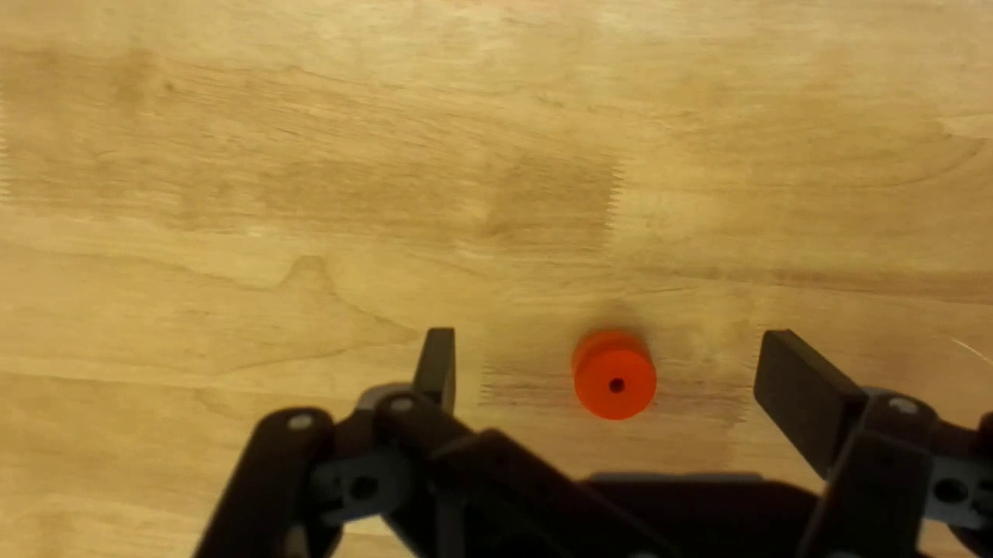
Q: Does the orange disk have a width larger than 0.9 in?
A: Yes
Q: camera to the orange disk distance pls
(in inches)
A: Maybe 10.2 in.
